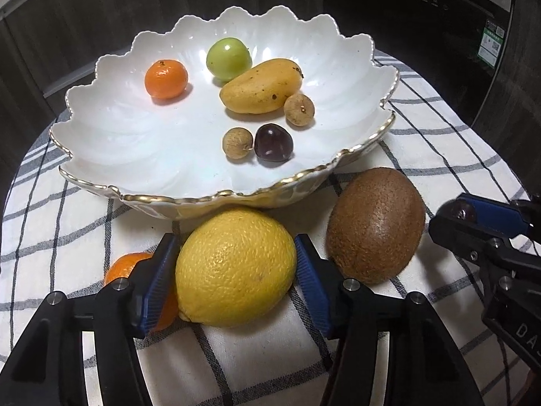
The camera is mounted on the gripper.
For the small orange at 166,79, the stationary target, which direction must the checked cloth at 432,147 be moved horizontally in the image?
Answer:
Left
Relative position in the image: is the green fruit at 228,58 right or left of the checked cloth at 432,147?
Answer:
Left
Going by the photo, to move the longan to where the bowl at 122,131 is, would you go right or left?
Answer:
Left
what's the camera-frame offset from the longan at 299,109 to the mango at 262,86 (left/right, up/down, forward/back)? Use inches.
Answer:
Left: 1.1 in / up: 0.8 in / forward: 0.2 in
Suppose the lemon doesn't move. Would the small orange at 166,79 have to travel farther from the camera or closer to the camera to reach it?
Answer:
Closer
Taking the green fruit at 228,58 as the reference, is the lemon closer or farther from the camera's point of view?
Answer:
Closer
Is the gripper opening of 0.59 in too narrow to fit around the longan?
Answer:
Yes
